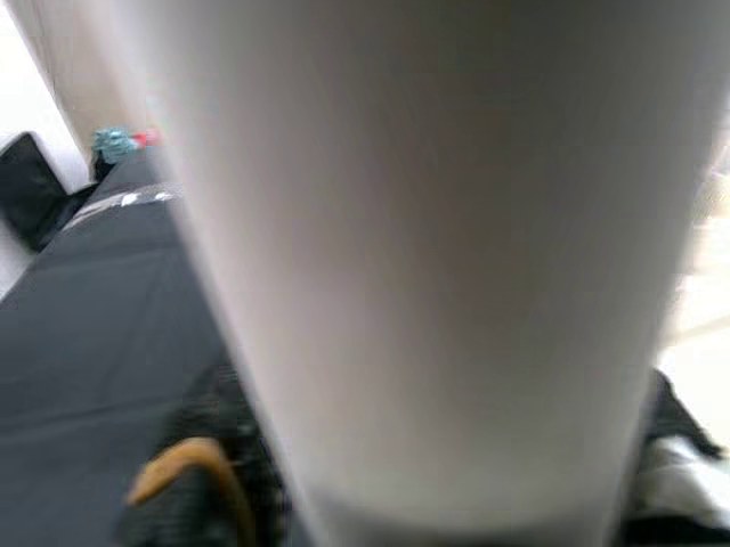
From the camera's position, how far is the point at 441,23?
0.132ft

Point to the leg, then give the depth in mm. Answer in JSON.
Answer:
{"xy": [434, 251], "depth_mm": 48}

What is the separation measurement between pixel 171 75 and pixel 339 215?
0.89 inches

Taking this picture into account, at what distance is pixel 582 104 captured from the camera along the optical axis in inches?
1.71

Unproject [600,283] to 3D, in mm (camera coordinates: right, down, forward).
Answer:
(26, 2, 50)

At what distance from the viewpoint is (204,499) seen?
0.06m

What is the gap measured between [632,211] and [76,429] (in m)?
0.31

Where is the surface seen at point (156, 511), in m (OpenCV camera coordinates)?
(-0.028, 0.033, 0.062)

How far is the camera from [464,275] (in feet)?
0.16

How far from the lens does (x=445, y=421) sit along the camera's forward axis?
58 mm

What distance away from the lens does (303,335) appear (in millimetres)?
56

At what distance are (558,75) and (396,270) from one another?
0.080 feet

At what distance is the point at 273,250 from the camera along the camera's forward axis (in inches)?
2.06

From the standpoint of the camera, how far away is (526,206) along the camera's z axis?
1.84 inches

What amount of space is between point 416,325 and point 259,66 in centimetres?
3.1
